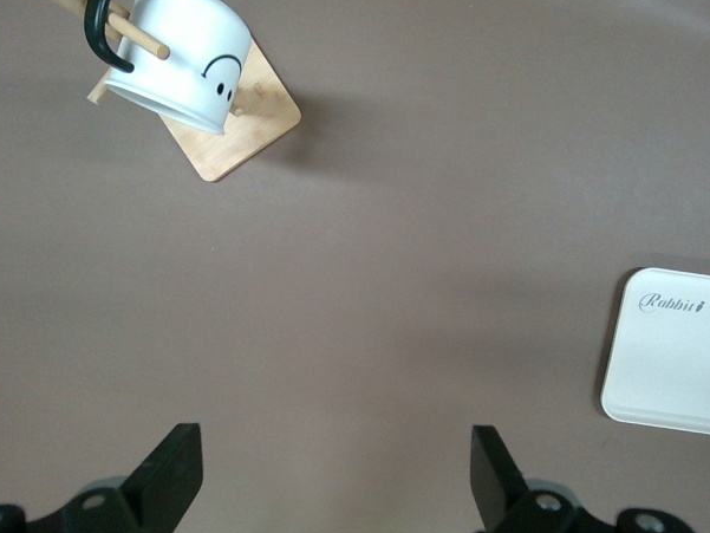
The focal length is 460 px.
Compute the depth of the spot at pixel x=246, y=131 in camera coordinates. Report lengths in inches. Just the number.
Answer: 24.2
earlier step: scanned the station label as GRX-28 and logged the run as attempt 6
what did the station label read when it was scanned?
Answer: GRX-28
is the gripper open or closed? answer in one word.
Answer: open
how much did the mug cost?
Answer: can't tell from the photo
How far away does the cup at x=178, y=59 sit from the point where this was shot (inches)? Just the number.
Answer: 13.2
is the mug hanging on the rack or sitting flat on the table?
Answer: hanging on the rack
